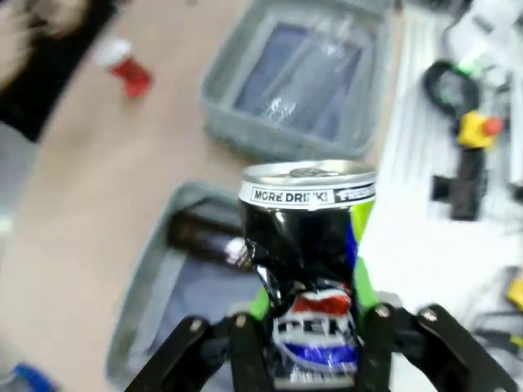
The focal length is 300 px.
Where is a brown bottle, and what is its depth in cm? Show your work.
Location: (211, 240)
Edge pixels: (205, 259), (216, 222)
Apparent size = √((216 - 205)² + (259 - 222)²) = 39 px
Actual size ≈ 4.8 cm
Depth = focal length · actual size / apparent size = 300 · 4.8 / 39 = 36.9 cm
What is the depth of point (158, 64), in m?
0.482
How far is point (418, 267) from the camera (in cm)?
51.9
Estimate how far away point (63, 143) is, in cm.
46.0
